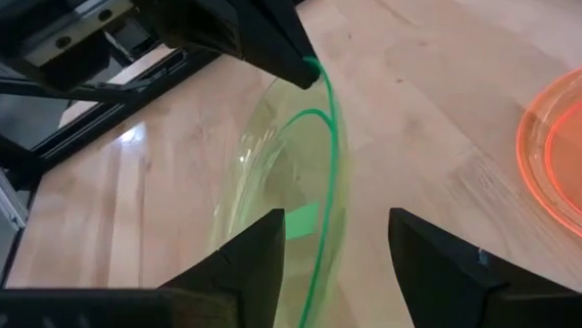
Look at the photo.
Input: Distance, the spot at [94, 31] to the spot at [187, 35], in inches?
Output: I'd say 1.5in.
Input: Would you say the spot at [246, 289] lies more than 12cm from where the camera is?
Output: No.
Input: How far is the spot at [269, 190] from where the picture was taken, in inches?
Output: Estimated at 12.4in.
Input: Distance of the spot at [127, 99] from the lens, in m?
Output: The camera is 0.526m from the spot at [127, 99].
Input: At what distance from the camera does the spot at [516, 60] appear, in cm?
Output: Approximately 27.3cm.
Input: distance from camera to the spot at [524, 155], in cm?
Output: Close to 22.6cm.
